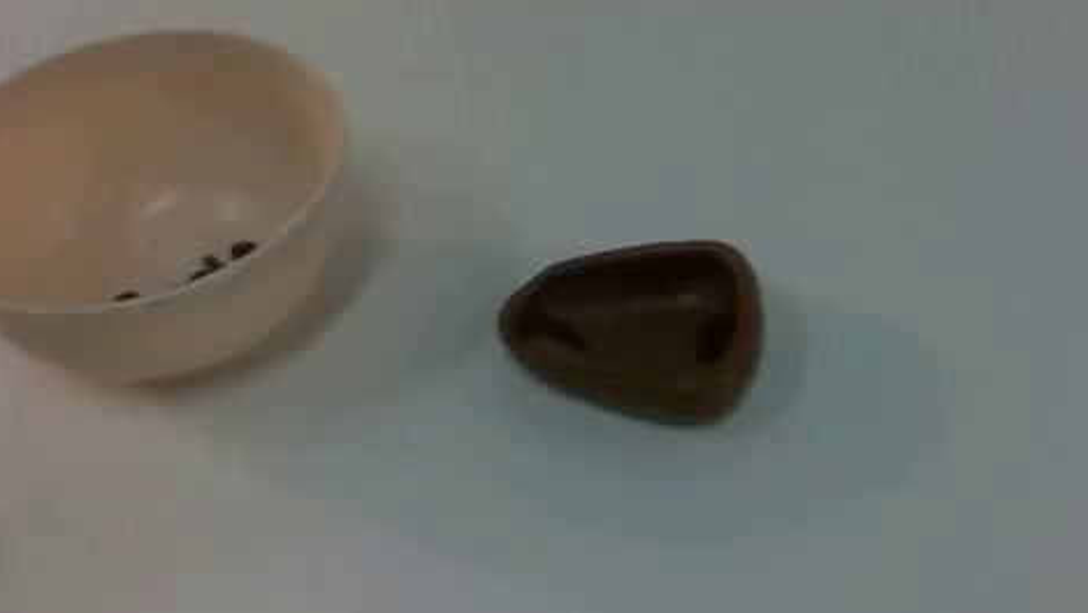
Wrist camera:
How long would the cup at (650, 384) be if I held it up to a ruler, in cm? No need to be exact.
9 centimetres.
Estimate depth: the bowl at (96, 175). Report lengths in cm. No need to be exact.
55 centimetres.
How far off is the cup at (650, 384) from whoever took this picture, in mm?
482 millimetres.
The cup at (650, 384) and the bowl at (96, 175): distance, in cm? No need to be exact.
24 centimetres.
